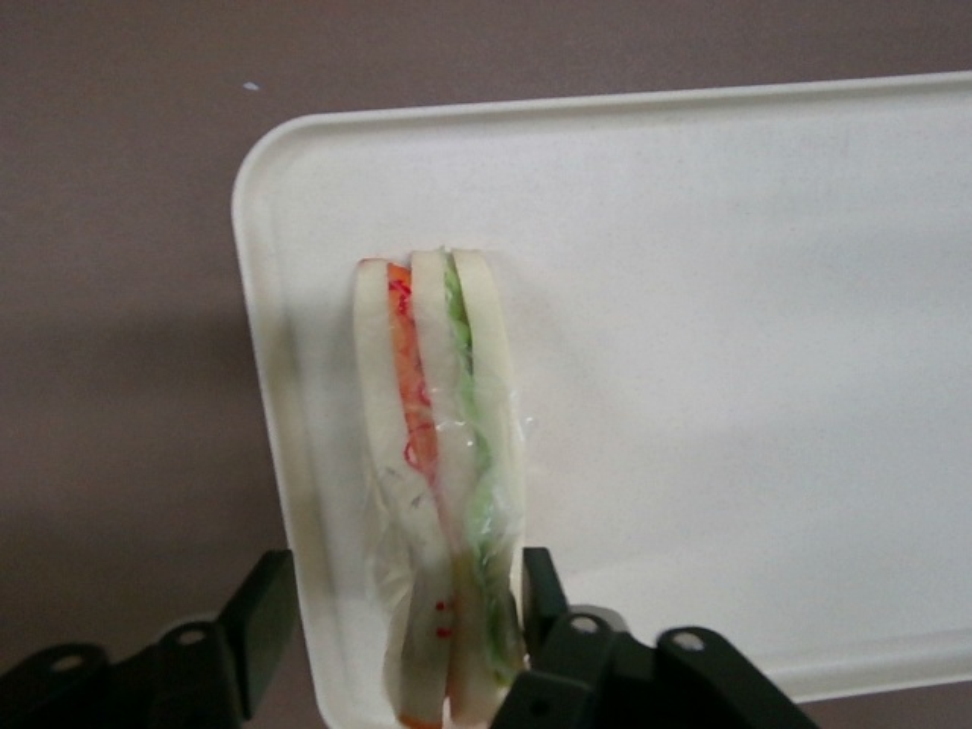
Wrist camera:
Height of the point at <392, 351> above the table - 6.5 centimetres
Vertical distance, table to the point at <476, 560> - 9.7 centimetres
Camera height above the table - 23.3 centimetres
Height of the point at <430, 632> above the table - 10.1 centimetres
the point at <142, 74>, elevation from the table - 0.0 centimetres
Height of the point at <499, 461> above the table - 8.7 centimetres
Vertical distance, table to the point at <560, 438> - 0.0 centimetres
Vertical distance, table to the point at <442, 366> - 7.2 centimetres
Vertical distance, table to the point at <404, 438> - 8.0 centimetres
